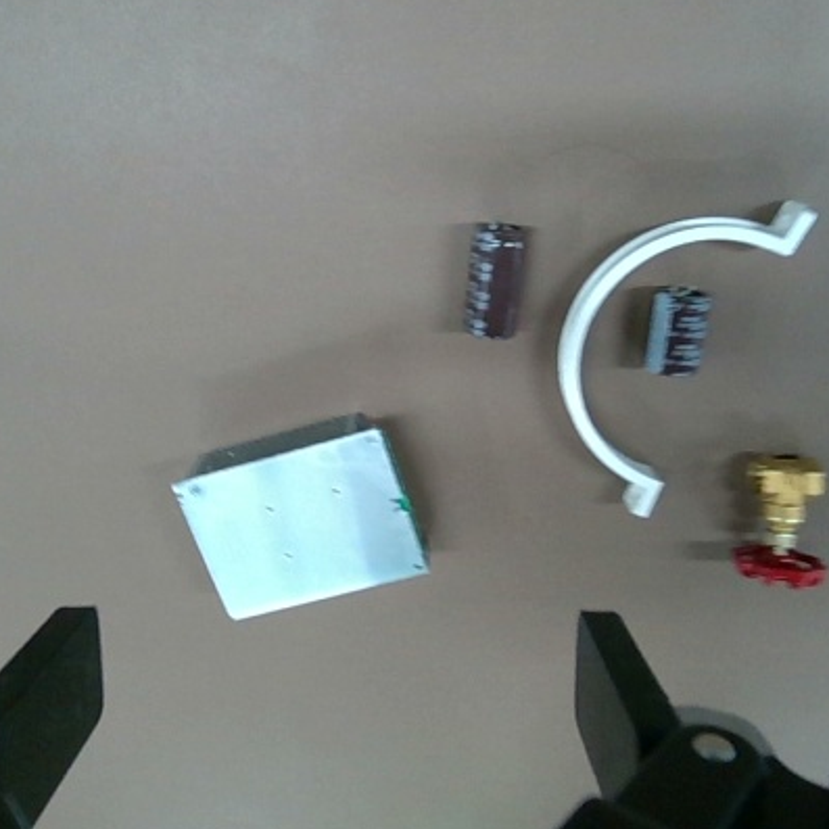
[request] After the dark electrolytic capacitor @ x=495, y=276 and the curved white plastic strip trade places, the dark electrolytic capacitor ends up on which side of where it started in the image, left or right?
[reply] right
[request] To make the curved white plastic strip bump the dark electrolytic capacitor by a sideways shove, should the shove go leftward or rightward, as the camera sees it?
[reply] leftward
